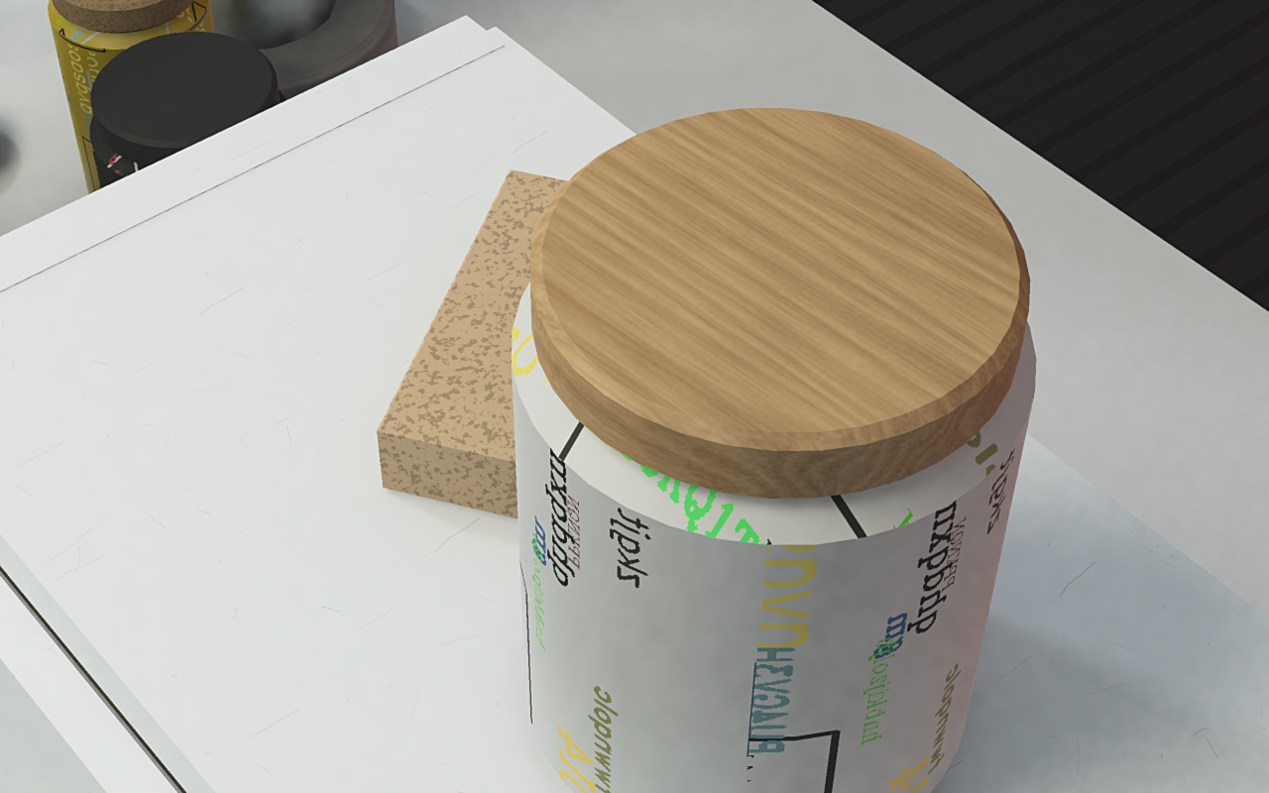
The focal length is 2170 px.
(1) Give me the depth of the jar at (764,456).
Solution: 33.1 cm
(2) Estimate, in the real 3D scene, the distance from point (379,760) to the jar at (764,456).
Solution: 13.8 cm
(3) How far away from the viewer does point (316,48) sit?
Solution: 107.5 cm
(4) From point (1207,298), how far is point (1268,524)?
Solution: 13.8 cm
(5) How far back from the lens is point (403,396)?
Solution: 47.3 cm
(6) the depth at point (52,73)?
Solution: 111.4 cm
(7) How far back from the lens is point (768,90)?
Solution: 111.1 cm
